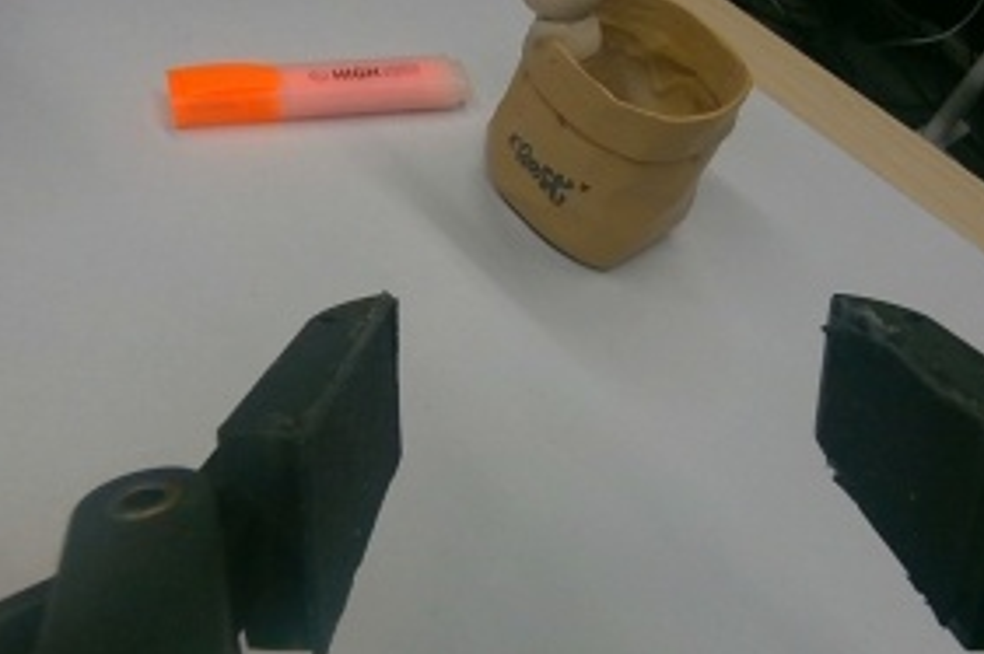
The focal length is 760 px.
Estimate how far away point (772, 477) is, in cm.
25.5
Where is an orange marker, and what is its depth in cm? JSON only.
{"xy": [229, 92], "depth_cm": 29.1}
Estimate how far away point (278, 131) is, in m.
0.303
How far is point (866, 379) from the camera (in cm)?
8.8
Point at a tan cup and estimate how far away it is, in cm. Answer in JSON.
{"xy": [607, 131], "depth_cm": 24.5}
